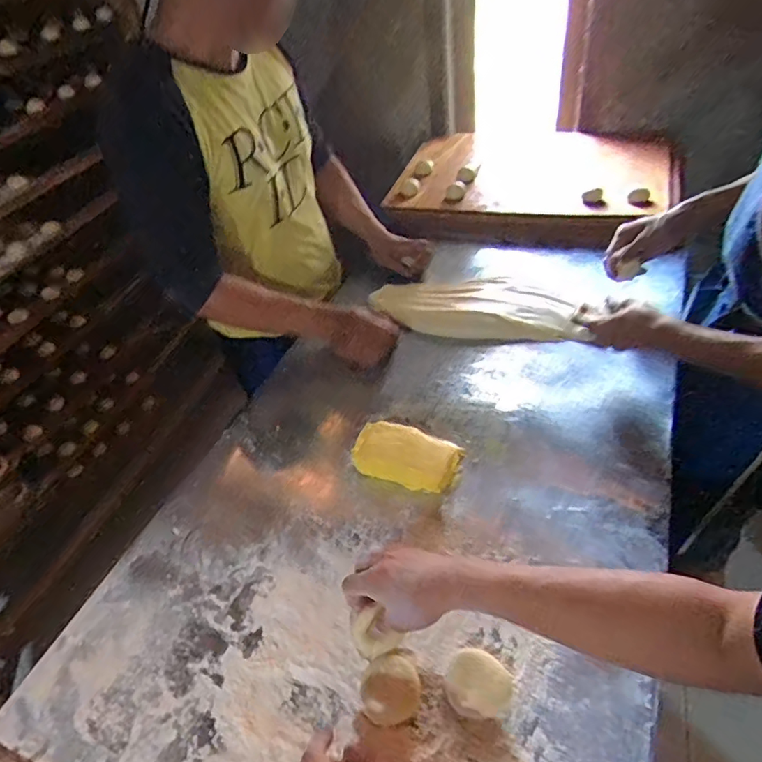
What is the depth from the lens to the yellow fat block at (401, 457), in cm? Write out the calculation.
Opposite edges: (355, 441), (458, 473)
Actual size across the line of sight ≈ 15.2 cm
Apparent size = √((458 - 355)² + (473 - 441)²) = 108 px
Focal length ≈ 520 px
Depth = focal length × actual size / apparent size = 520 × 15.2 / 108 = 73.2 cm
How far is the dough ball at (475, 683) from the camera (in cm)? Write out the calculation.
Opposite edges: (479, 648), (479, 719)
Actual size across the line of sight ≈ 7.2 cm
Apparent size = 719 - 648 = 71 px
Depth = focal length × actual size / apparent size = 520 × 7.2 / 71 = 52.7 cm
